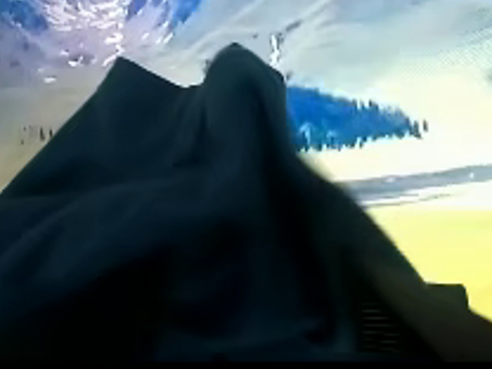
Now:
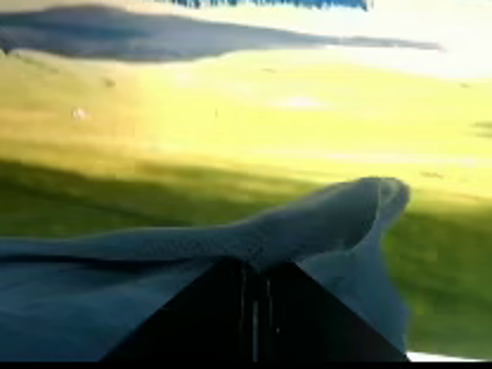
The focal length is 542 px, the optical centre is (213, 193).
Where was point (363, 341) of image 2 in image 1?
on the gripper
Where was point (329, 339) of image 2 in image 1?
on the gripper
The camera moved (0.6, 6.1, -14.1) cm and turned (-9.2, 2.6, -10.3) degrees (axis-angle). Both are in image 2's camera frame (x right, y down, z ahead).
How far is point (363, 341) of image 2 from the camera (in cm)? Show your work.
In image 1: it moves with the camera, so can't triangulate
Estimated depth ≈ 10.9 cm
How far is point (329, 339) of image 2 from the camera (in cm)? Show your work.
In image 1: it moves with the camera, so can't triangulate
Estimated depth ≈ 11.0 cm
